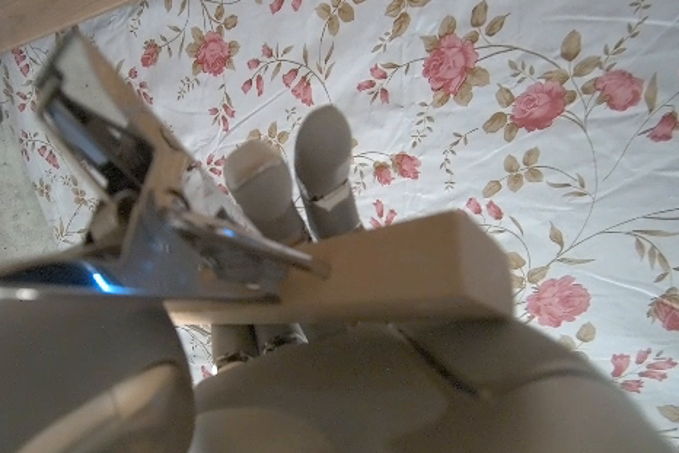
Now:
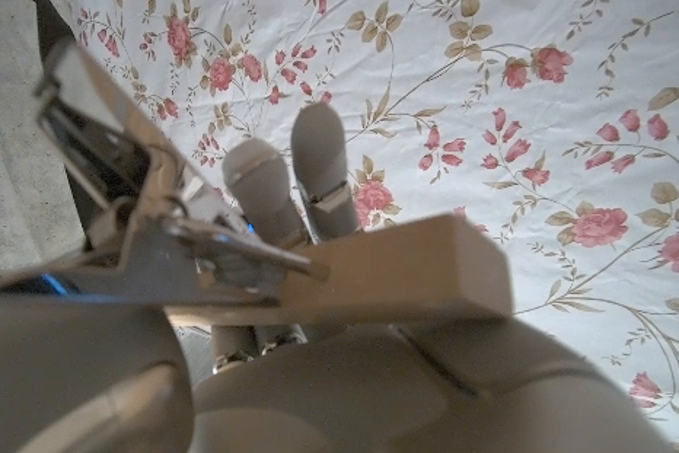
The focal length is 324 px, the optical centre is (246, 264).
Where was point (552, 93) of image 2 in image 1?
[413, 187]
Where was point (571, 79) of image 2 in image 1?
[424, 176]
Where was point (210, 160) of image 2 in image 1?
hidden
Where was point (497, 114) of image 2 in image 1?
[376, 204]
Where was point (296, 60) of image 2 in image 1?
[211, 167]
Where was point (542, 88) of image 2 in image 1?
[405, 183]
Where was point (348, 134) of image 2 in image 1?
hidden
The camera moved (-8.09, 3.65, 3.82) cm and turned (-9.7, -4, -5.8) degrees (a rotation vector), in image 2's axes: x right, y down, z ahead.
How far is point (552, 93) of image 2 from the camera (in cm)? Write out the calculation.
In image 1: (413, 187)
Lens distortion: small, but non-square pixels can throw off triangulation
Depth ≈ 38.3 cm
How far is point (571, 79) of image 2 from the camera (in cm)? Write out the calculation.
In image 1: (424, 176)
Lens distortion: small, but non-square pixels can throw off triangulation
Depth ≈ 37.2 cm
